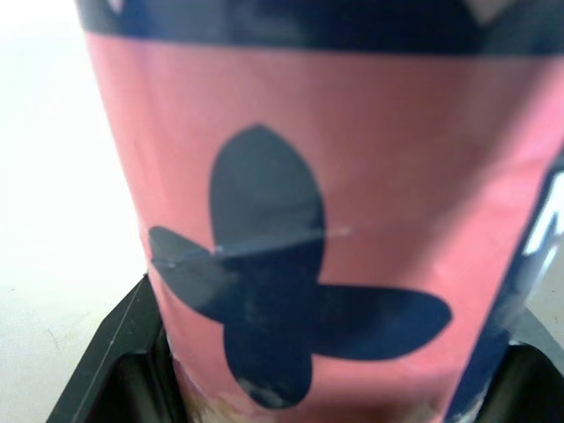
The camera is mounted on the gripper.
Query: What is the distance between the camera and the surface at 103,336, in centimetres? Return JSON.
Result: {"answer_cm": 6.4}
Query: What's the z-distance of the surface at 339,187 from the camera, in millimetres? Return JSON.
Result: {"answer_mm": 48}
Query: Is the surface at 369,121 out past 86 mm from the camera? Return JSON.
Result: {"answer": false}
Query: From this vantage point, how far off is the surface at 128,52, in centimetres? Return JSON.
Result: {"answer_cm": 5.3}
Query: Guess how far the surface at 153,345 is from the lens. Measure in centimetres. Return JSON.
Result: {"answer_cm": 6.3}
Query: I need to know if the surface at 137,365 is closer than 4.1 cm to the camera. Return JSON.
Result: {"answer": false}
